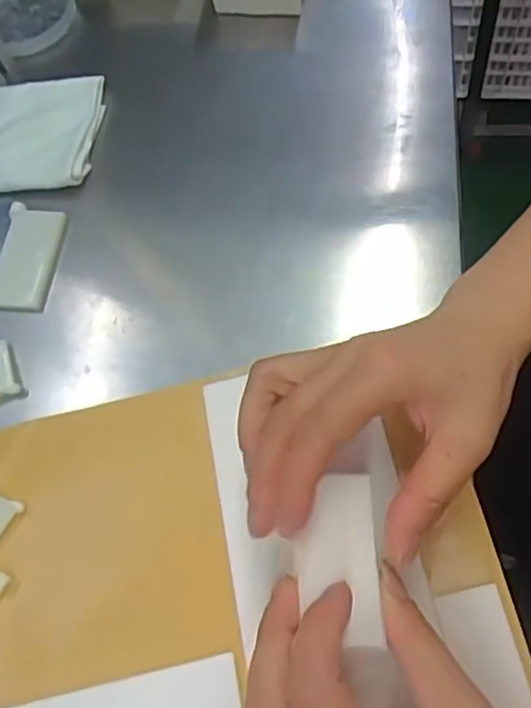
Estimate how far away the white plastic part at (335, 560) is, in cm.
28.8
